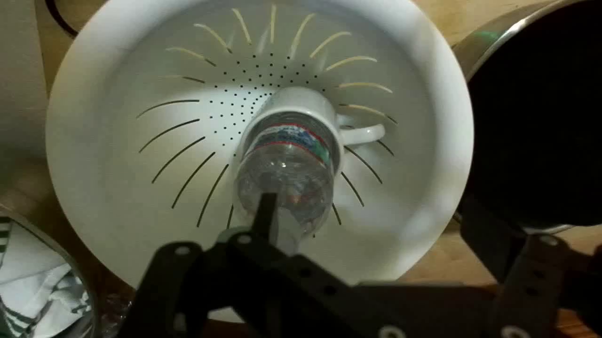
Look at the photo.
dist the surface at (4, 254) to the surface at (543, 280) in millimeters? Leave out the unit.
384
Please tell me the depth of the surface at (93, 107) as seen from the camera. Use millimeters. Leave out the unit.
208
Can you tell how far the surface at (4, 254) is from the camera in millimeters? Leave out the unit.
298
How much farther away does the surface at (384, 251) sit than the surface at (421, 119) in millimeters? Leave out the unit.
44
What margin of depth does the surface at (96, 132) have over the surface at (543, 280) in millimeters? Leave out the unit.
131
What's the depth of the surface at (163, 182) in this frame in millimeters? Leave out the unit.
279
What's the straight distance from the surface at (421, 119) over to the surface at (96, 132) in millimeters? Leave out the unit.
211
